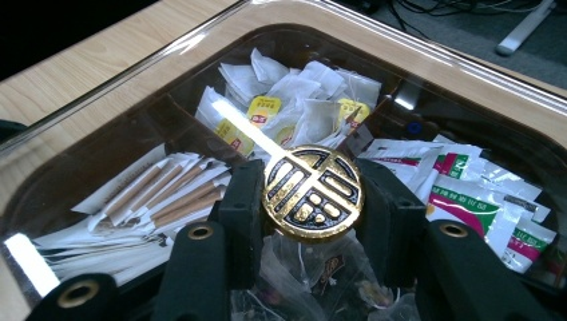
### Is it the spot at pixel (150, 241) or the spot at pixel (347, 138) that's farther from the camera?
spot at pixel (347, 138)

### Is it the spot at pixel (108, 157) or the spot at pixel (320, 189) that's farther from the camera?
spot at pixel (108, 157)

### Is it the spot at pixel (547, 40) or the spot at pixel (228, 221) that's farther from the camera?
spot at pixel (547, 40)

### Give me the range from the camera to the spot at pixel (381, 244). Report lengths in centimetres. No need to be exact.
8

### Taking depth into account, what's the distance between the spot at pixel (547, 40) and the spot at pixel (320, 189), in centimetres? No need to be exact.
184

